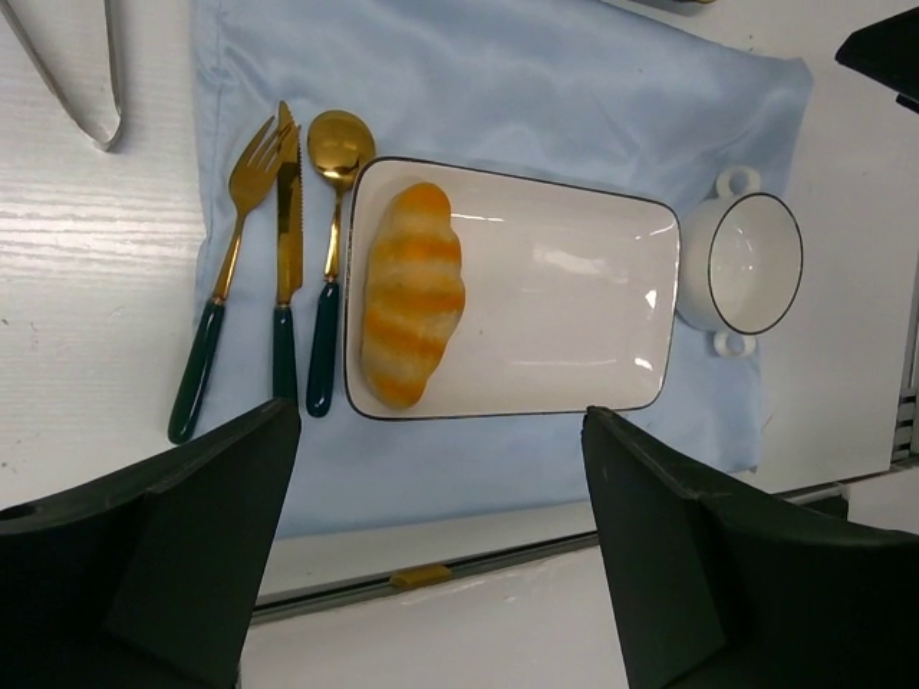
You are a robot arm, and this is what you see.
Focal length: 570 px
Question: Give your best guess for how wide the small oblong golden-orange bread roll is. Give it in cm. Leave out the unit.
Answer: 5.9

Question: The gold fork located at (x=226, y=274) and the small oblong golden-orange bread roll located at (x=412, y=294): distance (cm)? Leave out the unit.
Answer: 10.3

Question: Estimate the camera's range to the small oblong golden-orange bread roll. Give it in cm. Leave out the unit.
Answer: 31.6

